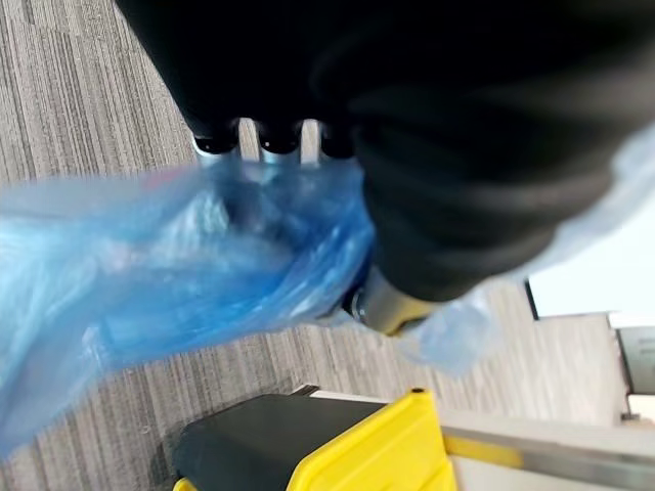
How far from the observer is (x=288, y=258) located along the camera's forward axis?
0.137 m

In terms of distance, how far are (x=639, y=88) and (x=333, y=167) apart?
0.097 m

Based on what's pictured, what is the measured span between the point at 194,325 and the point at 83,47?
0.706 meters

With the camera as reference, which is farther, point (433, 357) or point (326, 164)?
point (433, 357)

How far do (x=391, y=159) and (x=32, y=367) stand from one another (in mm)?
169

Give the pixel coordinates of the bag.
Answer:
(175,266)

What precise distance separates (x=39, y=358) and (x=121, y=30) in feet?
2.455

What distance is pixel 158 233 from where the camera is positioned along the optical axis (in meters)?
0.149

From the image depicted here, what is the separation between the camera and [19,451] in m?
0.444

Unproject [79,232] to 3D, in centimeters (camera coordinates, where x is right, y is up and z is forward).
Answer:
(-12.4, 1.5, 15.7)

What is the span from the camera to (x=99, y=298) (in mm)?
149

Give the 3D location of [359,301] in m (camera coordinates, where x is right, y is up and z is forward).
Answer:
(0.010, -0.015, 0.127)

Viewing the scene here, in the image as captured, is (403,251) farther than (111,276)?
No

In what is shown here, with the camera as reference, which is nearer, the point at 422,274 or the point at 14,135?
the point at 422,274

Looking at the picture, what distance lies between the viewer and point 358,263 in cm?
12.6

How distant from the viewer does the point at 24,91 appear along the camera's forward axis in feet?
1.650

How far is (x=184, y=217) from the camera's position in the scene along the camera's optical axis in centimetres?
14.4

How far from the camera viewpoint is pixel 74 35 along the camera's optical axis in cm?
56.3
